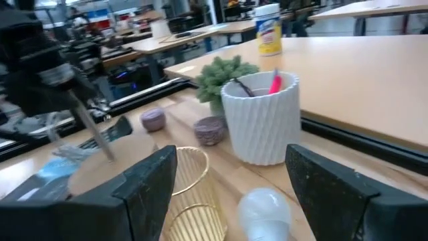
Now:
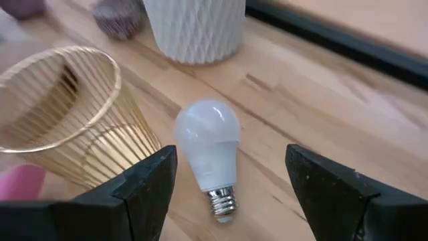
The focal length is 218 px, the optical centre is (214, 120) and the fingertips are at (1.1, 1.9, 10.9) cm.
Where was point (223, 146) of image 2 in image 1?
[275, 224]
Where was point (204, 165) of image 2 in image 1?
[259, 238]
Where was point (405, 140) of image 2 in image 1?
out of view
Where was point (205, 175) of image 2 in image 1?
out of view
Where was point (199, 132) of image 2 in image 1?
[257, 211]
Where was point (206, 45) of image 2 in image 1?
[269, 151]
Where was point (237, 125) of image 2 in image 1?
[288, 212]
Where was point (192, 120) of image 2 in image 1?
[251, 202]
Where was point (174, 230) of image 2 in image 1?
out of view
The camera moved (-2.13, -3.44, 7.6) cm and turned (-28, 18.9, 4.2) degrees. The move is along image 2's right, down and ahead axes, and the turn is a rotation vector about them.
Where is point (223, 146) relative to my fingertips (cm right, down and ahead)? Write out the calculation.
Match in image 1: (275, 224)
Lens distortion: small
With the camera's turn undone = (275, 224) rotated by (28, -18.9, -4.2) degrees = (201, 107)
Parallax in y = 107 - 146 = -39 px
Pixels from centre = 107 - 120 = -13 px
Depth = (focal length * move down - pixels from centre * move ahead) / parallax = (218 * (-3.44) - (-13) * 7.6) / (-39) = (-749.92 - (-98.8)) / (-39) = -651.12 / (-39) = 16.7 cm
Right of the camera = (x - centre x) * depth / focal length = (223 - 214) * 16.7 / 218 = 0.7 cm
Down from the camera = (y - centre y) * depth / focal length = (146 - 120) * 16.7 / 218 = 2.0 cm
Offset = (right, down, depth) - fingertips = (0.7, 2.0, 16.7) - (1.1, 1.9, 10.9) = (-0.4, 0.1, 5.8) cm
Is that point where the fingertips would close? no
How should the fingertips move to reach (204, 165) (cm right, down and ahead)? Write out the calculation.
Match in image 1: (259, 238)
Lens distortion: small
With the camera's turn undone = (259, 238) rotated by (28, -18.9, -4.2) degrees = (188, 120)
Parallax in y = 120 - 165 = -45 px
Pixels from centre = 120 - 120 = 0 px
Depth = (focal length * move down - pixels from centre * move ahead) / parallax = (218 * (-3.44) - 0 * 7.6) / (-45) = (-749.92 - 0) / (-45) = -749.92 / (-45) = 16.7 cm
Right of the camera = (x - centre x) * depth / focal length = (204 - 214) * 16.7 / 218 = -0.8 cm
Down from the camera = (y - centre y) * depth / focal length = (165 - 120) * 16.7 / 218 = 3.4 cm
Offset = (right, down, depth) - fingertips = (-0.8, 3.4, 16.7) - (1.1, 1.9, 10.9) = (-1.9, 1.5, 5.8) cm
Is that point where the fingertips would close? no
